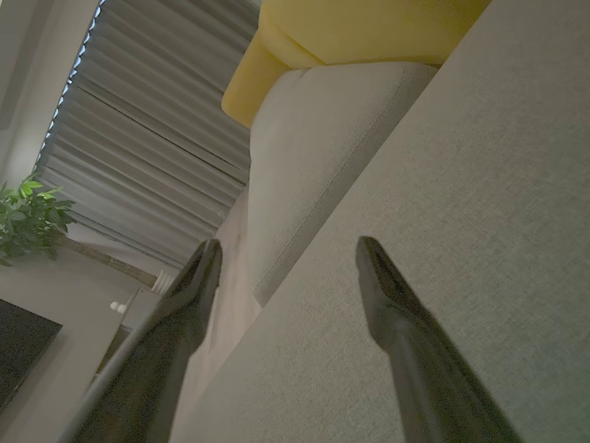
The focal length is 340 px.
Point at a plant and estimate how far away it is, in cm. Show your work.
Position in the image: (27, 219)
Opposite edges: (21, 183), (32, 253)
Size in the image = √((32 − 21)² + (253 − 183)²) = 71 px
Actual size ≈ 63.3 cm
Depth = focal length × actual size ÷ size in the image = 340 × 63.3 ÷ 71 = 303.1 cm
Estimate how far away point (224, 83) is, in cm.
339.0
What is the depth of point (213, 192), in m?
3.799
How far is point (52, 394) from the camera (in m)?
2.225
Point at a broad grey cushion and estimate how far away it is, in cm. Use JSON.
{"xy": [303, 168], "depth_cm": 69.5}
